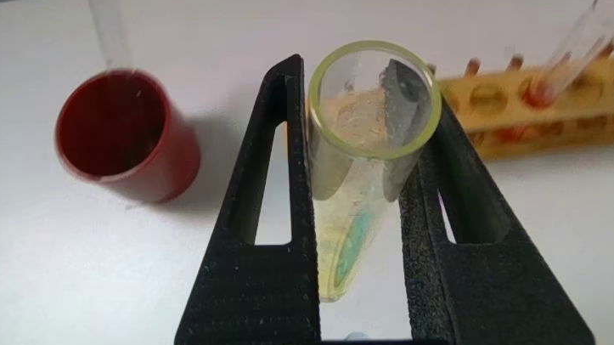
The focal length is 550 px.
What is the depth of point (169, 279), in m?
0.411
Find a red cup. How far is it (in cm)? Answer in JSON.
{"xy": [124, 133], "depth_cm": 44.1}
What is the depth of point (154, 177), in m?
0.376
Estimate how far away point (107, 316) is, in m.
0.406
